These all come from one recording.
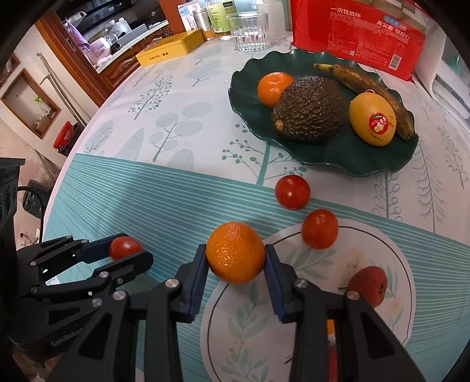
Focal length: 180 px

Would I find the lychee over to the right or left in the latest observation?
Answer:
Right
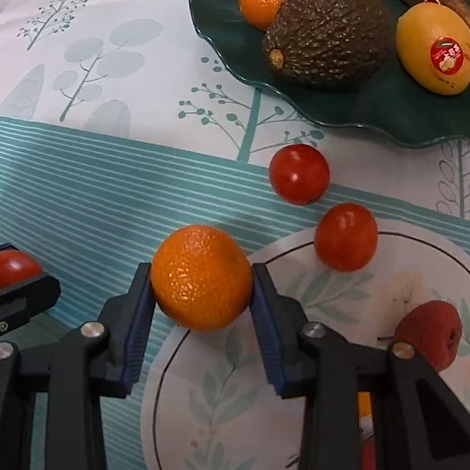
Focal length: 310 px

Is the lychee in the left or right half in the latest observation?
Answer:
Right
